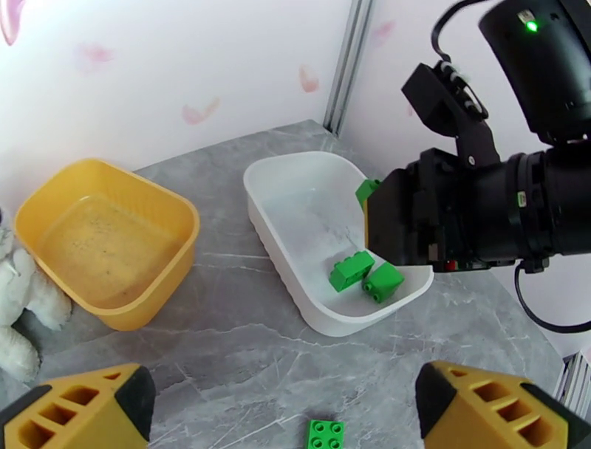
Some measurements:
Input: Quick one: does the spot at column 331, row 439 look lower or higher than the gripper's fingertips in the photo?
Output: The spot at column 331, row 439 is lower in the photo.
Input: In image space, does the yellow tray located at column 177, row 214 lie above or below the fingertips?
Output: The yellow tray located at column 177, row 214 appears above the fingertips in the picture.
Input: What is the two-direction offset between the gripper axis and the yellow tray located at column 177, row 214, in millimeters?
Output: You'd move 125 mm left and 55 mm down.
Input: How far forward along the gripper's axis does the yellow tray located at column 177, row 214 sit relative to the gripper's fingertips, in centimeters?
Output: Estimated 25.3 cm.
